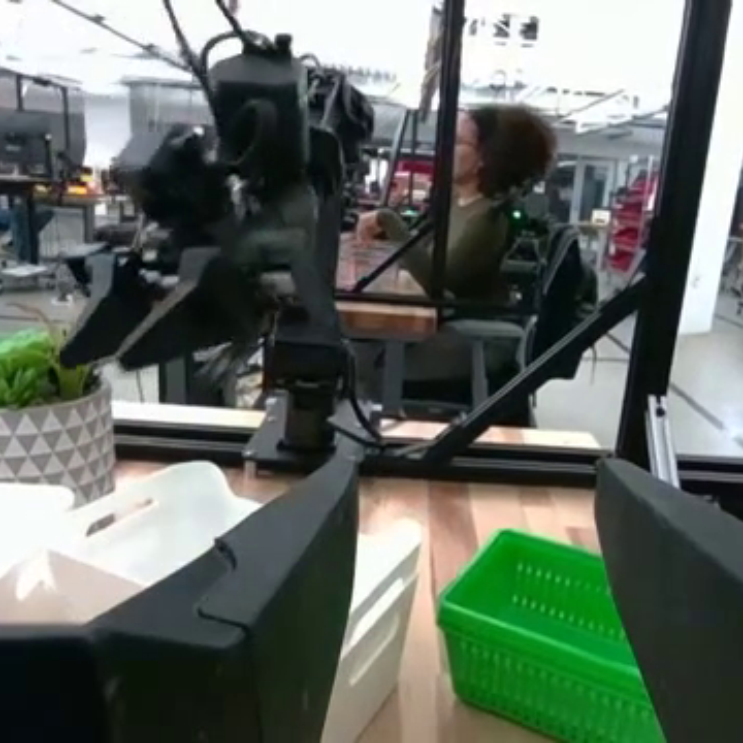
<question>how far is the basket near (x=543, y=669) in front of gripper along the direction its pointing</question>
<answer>~203 millimeters</answer>
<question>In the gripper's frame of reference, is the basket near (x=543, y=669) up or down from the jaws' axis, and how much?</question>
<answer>down: 230 millimeters</answer>
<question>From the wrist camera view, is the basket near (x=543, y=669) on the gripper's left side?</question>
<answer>no</answer>
